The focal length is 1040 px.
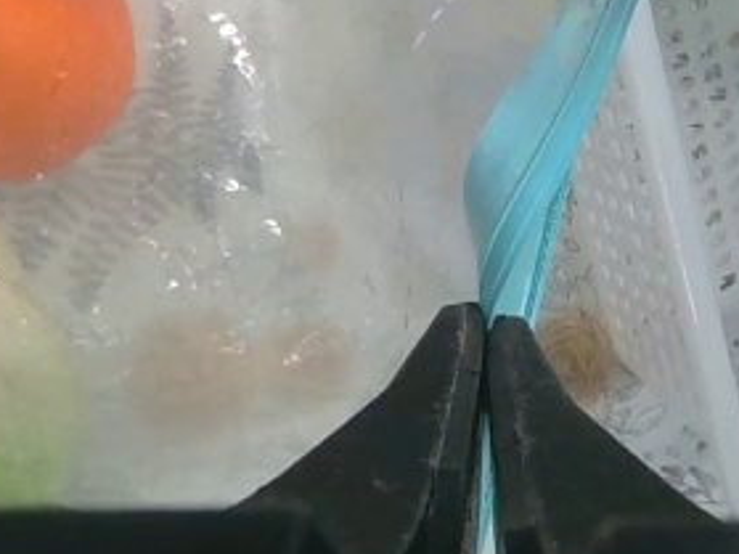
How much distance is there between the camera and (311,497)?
0.274 ft

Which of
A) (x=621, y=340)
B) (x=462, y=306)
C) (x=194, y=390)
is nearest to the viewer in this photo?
(x=462, y=306)

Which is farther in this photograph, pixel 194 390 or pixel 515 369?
pixel 194 390

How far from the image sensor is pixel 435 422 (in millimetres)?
100

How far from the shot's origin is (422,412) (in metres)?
0.104

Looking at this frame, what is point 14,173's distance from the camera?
10.72 inches

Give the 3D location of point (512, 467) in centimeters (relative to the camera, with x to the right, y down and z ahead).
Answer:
(1.3, 1.7, 9.1)

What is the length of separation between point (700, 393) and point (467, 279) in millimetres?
101

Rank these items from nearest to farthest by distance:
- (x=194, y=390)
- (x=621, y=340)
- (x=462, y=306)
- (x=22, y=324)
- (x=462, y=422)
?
1. (x=462, y=422)
2. (x=462, y=306)
3. (x=22, y=324)
4. (x=194, y=390)
5. (x=621, y=340)

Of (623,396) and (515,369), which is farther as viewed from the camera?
(623,396)

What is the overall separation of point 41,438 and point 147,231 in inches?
3.54

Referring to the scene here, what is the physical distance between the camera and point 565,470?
88mm

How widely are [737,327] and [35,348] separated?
28.6 cm

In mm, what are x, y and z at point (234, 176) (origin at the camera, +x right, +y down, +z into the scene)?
(-42, -32, 334)

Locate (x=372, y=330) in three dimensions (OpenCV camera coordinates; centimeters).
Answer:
(0.2, 1.8, 36.2)

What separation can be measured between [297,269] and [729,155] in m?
0.190

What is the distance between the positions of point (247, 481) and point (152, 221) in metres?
0.091

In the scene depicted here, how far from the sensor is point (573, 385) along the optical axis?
39.9 centimetres

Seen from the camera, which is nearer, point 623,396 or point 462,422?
point 462,422

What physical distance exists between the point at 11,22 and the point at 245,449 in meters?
0.160

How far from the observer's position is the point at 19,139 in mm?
260

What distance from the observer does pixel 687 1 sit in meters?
0.394

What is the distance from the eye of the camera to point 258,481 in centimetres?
35.3
